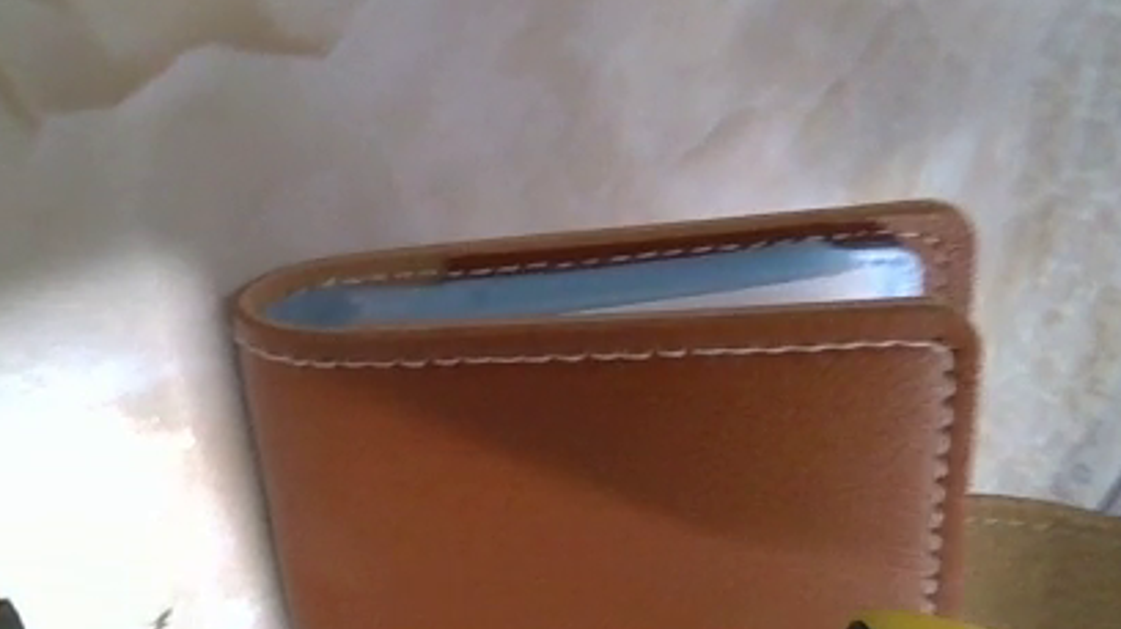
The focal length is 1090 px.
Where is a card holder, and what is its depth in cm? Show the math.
Pixel: (592, 498)
Opposite edges: (291, 611), (961, 548)
Apparent size = sqrt((961 - 291)^2 + (611 - 548)^2) = 673 px
Real size: about 7.4 cm
Distance from the camera = focal length * real size / apparent size = 1090 * 7.4 / 673 = 12.0 cm
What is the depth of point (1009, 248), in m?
0.318
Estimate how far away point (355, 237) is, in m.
0.129
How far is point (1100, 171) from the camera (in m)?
0.376
